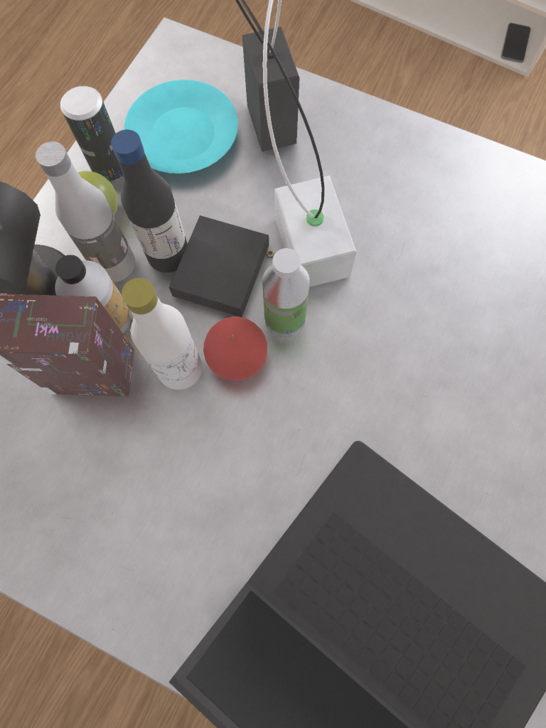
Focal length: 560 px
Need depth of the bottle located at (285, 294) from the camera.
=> 637 mm.
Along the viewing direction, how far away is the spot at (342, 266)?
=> 743 mm.
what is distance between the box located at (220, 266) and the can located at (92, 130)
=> 237 mm.
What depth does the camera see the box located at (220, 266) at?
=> 756 mm.
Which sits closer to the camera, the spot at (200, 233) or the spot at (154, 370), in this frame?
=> The spot at (154, 370).
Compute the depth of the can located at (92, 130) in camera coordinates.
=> 728 mm.
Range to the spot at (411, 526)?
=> 667 mm.
